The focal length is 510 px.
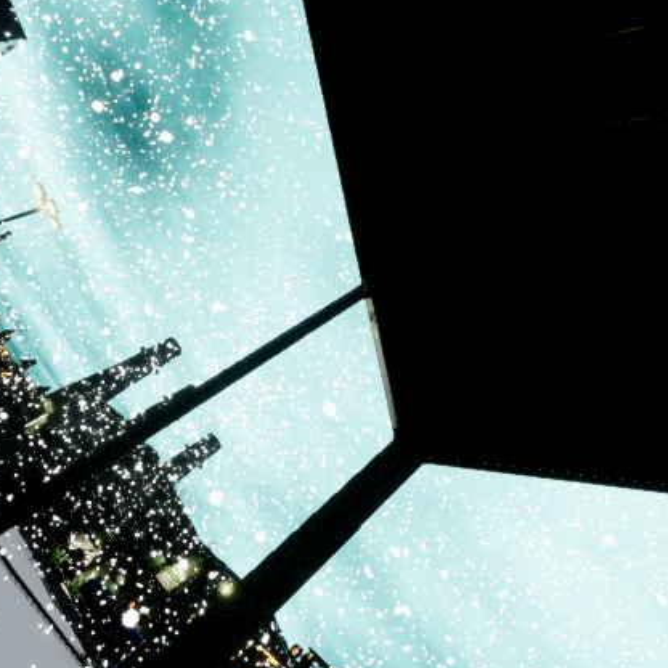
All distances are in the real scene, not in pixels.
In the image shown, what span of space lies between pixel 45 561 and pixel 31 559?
11.8 m

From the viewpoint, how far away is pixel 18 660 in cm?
1596

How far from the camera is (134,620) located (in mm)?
4867

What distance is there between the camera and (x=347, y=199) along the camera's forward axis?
4.04 m

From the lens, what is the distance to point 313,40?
352 cm

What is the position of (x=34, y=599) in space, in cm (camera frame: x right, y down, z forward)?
(-1526, 1350, 2650)

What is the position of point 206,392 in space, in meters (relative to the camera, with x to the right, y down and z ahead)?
(-1.77, 0.80, 7.15)

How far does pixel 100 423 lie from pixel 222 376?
72.3 metres

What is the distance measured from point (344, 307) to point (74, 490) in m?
62.4

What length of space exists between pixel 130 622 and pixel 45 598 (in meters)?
32.6

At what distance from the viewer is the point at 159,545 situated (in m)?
66.2

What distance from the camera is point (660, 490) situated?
4298mm

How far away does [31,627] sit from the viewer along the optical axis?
21.9 meters

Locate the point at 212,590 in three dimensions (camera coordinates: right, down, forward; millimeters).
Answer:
(-14709, 31035, 63105)

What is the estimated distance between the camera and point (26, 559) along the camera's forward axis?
3734 centimetres

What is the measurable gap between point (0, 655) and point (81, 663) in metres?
18.2

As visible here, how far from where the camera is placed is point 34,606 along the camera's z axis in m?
26.2
